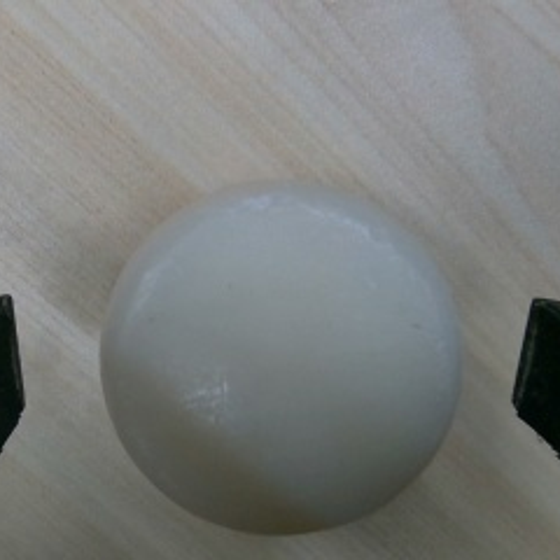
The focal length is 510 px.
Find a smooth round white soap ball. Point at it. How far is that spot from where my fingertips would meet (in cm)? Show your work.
Where the fingertips would meet: at (260, 309), depth ≈ 11.2 cm
Smooth round white soap ball: at (281, 332), depth ≈ 8.9 cm
Ahead = object depth − fingertip depth = 8.9 − 11.2 = -2.3 cm
Right of the fingertips ≈ 0.2 cm
Down from the fingertips ≈ 0.3 cm
Straight-line distance = √(ahead² + right² + down²) = √((-2.3)² + 0.2² + 0.3²) = 2.3 cm
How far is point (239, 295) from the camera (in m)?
0.09
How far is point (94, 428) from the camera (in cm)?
13.4
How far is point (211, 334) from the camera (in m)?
0.09
